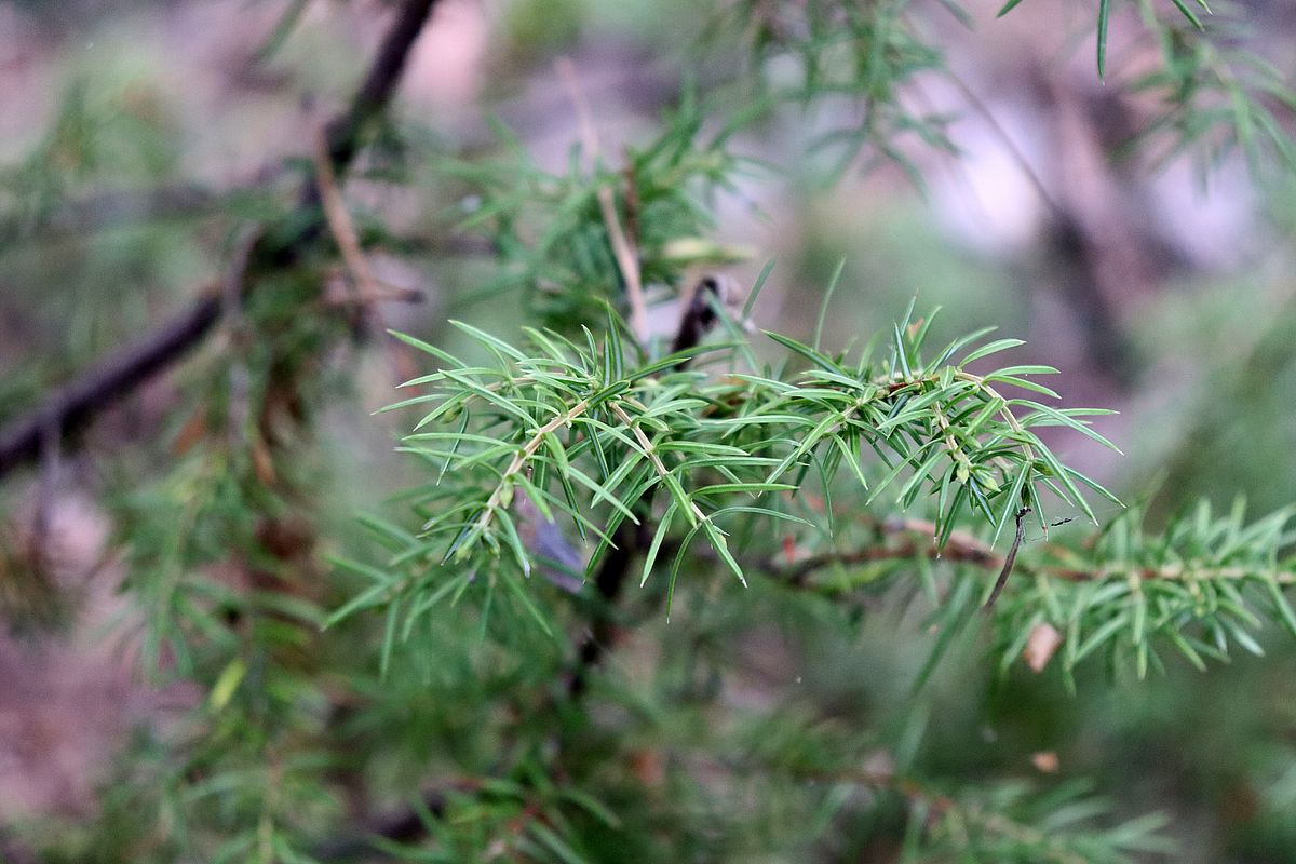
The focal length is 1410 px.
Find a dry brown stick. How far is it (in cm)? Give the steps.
Location: (609, 207)
Endpoints: (565, 59), (646, 342)
Span in pixels = sqrt((646 - 565)**2 + (342 - 59)**2) = 294 px
Real span ~ 6.0 cm
Depth = focal length * real span / span in pixels = 1410 * 6.0 / 294 = 28.8 cm
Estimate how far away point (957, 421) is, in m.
0.208
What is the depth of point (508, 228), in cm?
31.3
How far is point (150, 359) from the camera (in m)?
0.388
